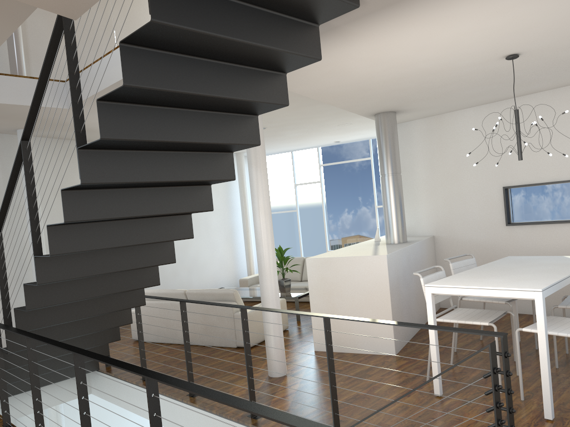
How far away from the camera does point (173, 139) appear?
2.34 m

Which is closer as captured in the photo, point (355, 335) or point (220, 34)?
point (220, 34)

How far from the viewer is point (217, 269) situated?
8.40 m

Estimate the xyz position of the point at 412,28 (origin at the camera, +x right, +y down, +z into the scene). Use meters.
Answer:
(0.69, -1.07, 2.66)

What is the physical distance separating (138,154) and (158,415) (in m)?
1.26

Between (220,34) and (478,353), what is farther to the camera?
(478,353)

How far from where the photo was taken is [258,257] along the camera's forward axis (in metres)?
3.85

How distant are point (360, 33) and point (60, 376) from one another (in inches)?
146

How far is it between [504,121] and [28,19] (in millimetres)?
5369

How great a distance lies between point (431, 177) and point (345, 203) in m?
3.36

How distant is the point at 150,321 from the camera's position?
534 cm

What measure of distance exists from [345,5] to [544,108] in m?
3.43

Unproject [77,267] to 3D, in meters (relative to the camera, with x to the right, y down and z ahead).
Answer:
(-1.25, 0.25, 2.97)

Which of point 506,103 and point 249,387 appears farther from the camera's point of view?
point 506,103

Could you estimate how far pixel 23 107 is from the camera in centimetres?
431

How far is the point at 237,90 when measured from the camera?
7.61ft

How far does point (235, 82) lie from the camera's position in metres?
2.31

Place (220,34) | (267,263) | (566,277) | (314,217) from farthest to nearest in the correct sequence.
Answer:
1. (314,217)
2. (267,263)
3. (566,277)
4. (220,34)

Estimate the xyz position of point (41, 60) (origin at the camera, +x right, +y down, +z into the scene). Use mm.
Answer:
(-2842, -1934, 5759)

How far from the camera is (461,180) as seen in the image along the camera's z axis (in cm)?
541

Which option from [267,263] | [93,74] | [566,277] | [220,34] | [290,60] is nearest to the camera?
[220,34]

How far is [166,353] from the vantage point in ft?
16.0

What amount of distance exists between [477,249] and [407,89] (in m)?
2.15
